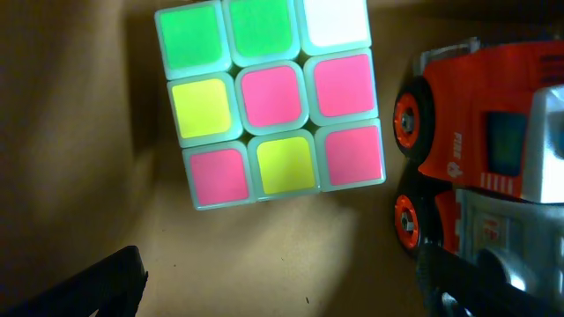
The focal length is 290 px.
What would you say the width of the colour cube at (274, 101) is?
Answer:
2.0 cm
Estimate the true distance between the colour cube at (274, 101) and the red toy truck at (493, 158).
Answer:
7.4 cm
